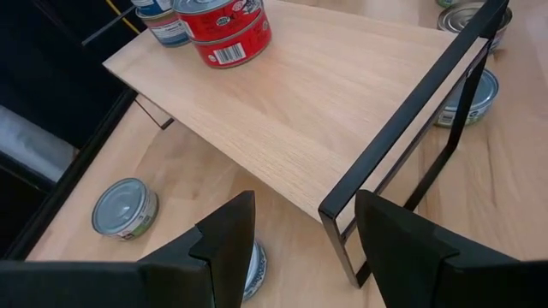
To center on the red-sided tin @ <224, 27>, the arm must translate left.
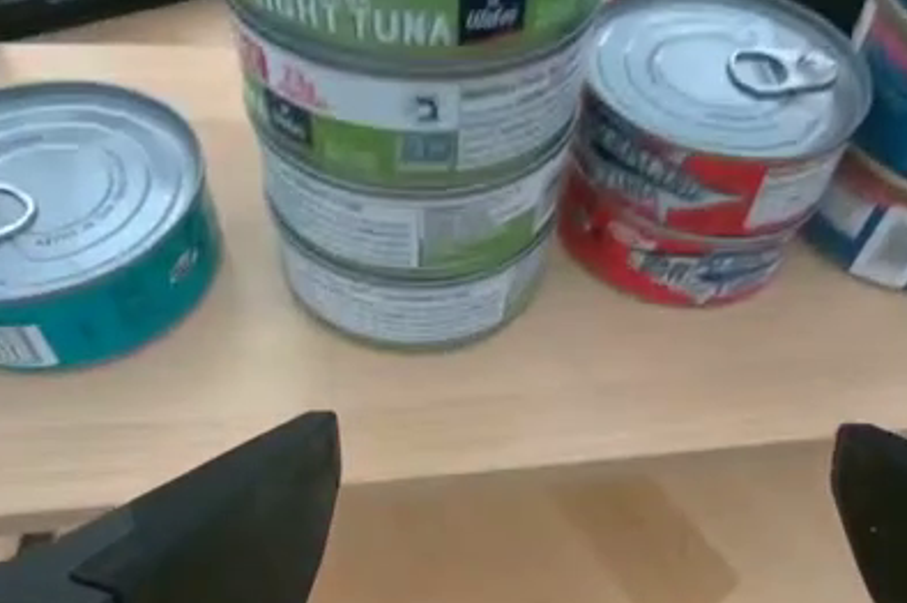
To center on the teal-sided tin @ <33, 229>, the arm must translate left.
